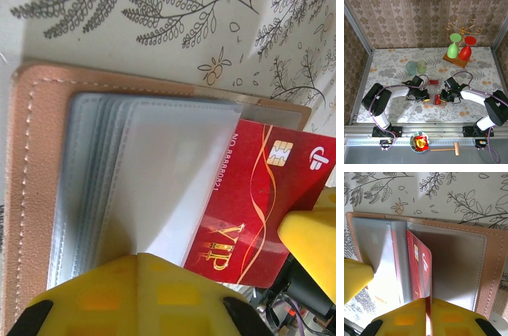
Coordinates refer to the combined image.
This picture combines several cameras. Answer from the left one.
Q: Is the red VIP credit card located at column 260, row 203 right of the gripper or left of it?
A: I'm going with right.
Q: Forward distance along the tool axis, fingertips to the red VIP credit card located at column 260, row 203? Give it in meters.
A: About 0.036 meters, forward only.
